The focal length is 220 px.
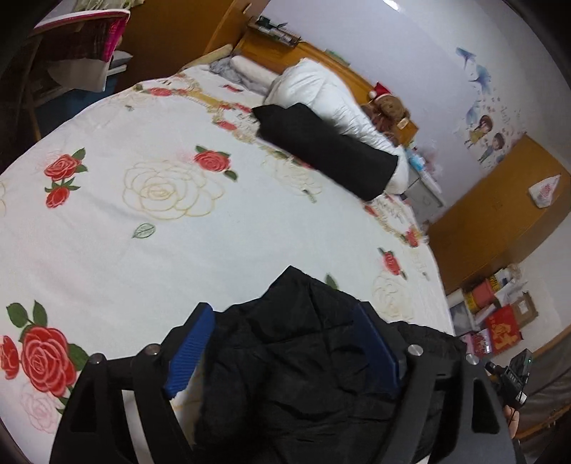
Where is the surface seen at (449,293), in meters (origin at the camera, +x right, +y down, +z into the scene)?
(1.584, 0.465, 1.599)

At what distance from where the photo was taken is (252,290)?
326 millimetres

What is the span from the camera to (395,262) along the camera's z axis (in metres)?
0.648

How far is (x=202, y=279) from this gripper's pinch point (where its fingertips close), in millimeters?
196

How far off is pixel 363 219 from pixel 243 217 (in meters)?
0.449

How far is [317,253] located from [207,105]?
0.633 metres

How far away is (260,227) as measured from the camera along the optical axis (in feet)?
1.358

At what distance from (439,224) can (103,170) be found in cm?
257.7

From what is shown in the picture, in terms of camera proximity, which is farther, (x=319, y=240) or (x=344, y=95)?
(x=344, y=95)

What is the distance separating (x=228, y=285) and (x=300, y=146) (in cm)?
53.8

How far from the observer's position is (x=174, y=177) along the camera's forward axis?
374mm

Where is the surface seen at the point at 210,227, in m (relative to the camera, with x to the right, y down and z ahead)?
(-0.119, -0.029, 0.353)

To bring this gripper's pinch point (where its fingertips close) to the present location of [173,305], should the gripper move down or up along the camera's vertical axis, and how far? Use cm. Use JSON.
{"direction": "down", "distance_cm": 4.2}

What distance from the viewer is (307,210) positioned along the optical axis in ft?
1.755

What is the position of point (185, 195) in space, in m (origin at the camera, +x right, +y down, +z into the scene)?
(-0.174, -0.087, 0.361)

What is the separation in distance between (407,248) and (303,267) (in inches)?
23.40

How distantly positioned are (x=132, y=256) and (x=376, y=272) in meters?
0.552

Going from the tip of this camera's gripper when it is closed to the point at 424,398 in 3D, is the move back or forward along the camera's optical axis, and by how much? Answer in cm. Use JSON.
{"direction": "back", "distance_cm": 8.6}

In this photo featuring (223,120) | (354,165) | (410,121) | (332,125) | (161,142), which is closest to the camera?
(161,142)

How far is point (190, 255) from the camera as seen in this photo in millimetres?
303

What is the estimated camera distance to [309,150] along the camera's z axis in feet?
2.210

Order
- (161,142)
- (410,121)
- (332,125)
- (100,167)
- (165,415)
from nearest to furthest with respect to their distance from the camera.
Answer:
1. (165,415)
2. (100,167)
3. (161,142)
4. (332,125)
5. (410,121)

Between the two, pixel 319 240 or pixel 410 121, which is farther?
pixel 410 121

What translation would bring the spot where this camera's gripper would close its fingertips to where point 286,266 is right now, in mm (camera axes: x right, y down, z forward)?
(8, 5, 261)

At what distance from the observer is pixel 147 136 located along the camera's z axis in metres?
0.397

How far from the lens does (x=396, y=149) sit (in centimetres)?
110.4

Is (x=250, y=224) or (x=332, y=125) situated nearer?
(x=250, y=224)
